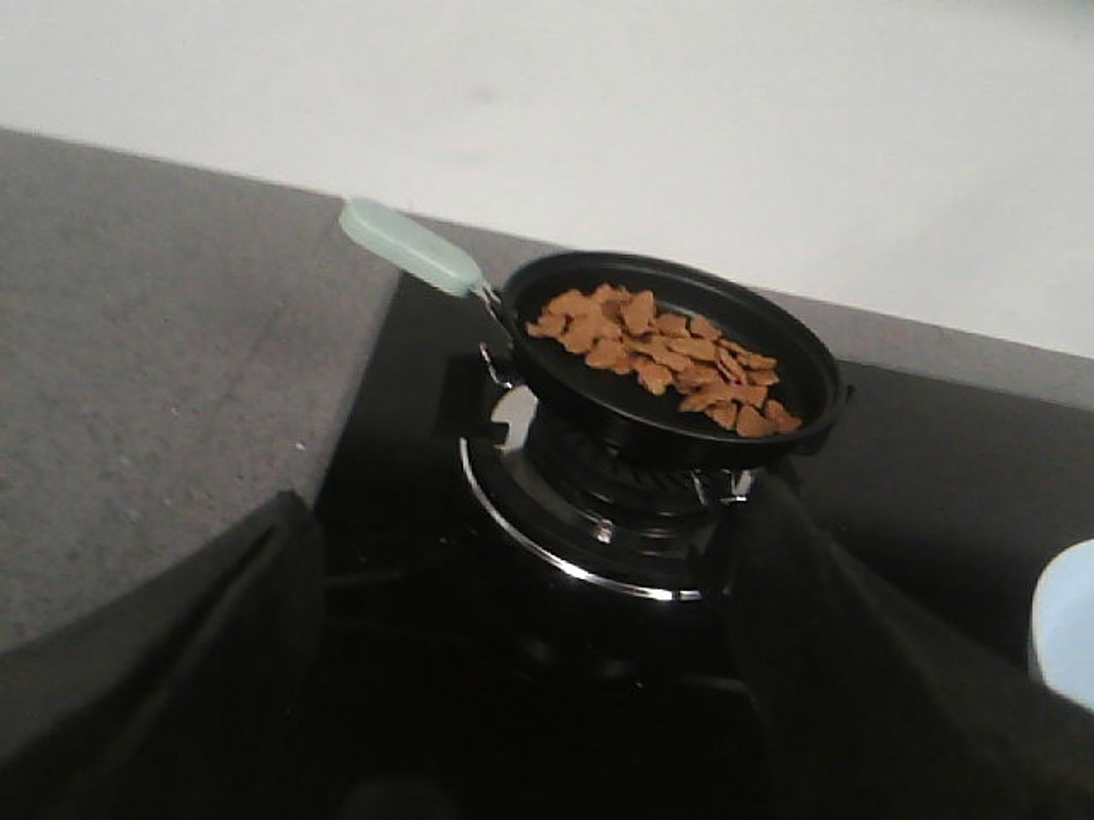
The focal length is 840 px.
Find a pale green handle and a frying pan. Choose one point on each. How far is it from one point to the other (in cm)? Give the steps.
Pale green handle: at (370, 222), depth: about 34.8 cm
Frying pan: at (640, 422), depth: about 32.5 cm
Offset in the image plane: about 13.7 cm
Depth offset = 34.8 - 32.5 = 2.3 cm
Total distance = sqrt(offset in the image plane^2 + depth offset^2) = sqrt(13.7^2 + 2.3^2) = 13.9 cm
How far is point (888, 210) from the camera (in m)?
0.650
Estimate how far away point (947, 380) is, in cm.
62.2
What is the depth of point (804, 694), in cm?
9.6
